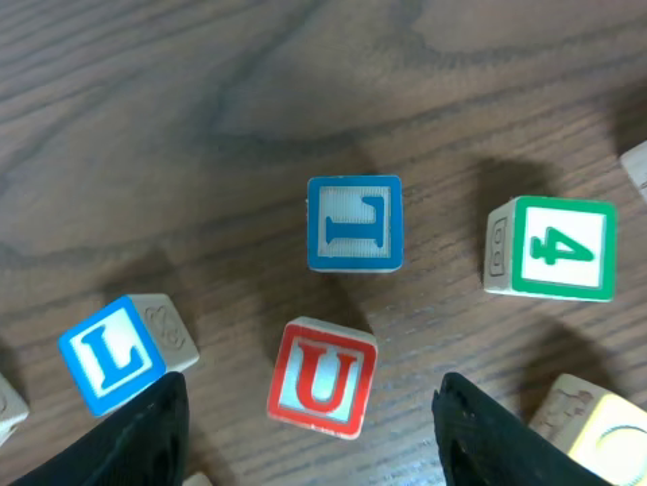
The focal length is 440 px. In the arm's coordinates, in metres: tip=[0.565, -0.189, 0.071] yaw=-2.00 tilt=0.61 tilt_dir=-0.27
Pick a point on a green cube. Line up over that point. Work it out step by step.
Green cube: at (551, 234)
Spot straight below the gripper: (318, 371)
Offset right in the picture ≈ 0.071 m
Offset up in the picture ≈ 0.042 m
Picture right, in the arm's axes = (cos(yaw), sin(yaw)) = (cos(-2.00), sin(-2.00)) = (-0.416, -0.909)
Picture up, in the arm's axes = (-sin(yaw), cos(yaw)) = (0.909, -0.416)
Move = offset right × picture right + offset up × picture up = 0.071 × (-0.416, -0.909) + 0.042 × (0.909, -0.416) = (0.009, -0.082) m
New position = tip + move = (0.565, -0.189) + (0.009, -0.082) = (0.574, -0.271) m
Length of the move = √(0.009² + (-0.082)²) = 0.082 m
Lined up before moving (within 0.02 m)? 0.082 ≥ 0.02, so no
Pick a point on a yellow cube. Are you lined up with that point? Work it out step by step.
Yellow cube: at (623, 444)
Spot straight below the gripper: (318, 371)
Offset right in the picture ≈ 0.088 m
Offset up in the picture ≈ -0.019 m
Picture right, in the arm's axes = (cos(yaw), sin(yaw)) = (cos(-2.00), sin(-2.00)) = (-0.416, -0.909)
Picture up, in the arm's axes = (-sin(yaw), cos(yaw)) = (0.909, -0.416)
Move = offset right × picture right + offset up × picture up = 0.088 × (-0.416, -0.909) + (-0.019) × (0.909, -0.416) = (-0.054, -0.072) m
New position = tip + move = (0.565, -0.189) + (-0.054, -0.072) = (0.511, -0.261) m
Length of the move = √((-0.054)² + (-0.072)²) = 0.090 m
Lined up (within 0.02 m)? 0.090 ≥ 0.02, so no
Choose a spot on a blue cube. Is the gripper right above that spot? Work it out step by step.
Blue cube: at (353, 201)
Spot straight below the gripper: (318, 371)
Offset right in the picture ≈ 0.011 m
Offset up in the picture ≈ 0.052 m
Picture right, in the arm's axes = (cos(yaw), sin(yaw)) = (cos(-2.00), sin(-2.00)) = (-0.416, -0.909)
Picture up, in the arm's axes = (-sin(yaw), cos(yaw)) = (0.909, -0.416)
Move = offset right × picture right + offset up × picture up = 0.011 × (-0.416, -0.909) + 0.052 × (0.909, -0.416) = (0.043, -0.032) m
New position = tip + move = (0.565, -0.189) + (0.043, -0.032) = (0.608, -0.221) m
Length of the move = √(0.043² + (-0.032)²) = 0.054 m
Lined up (within 0.02 m)? 0.054 ≥ 0.02, so no
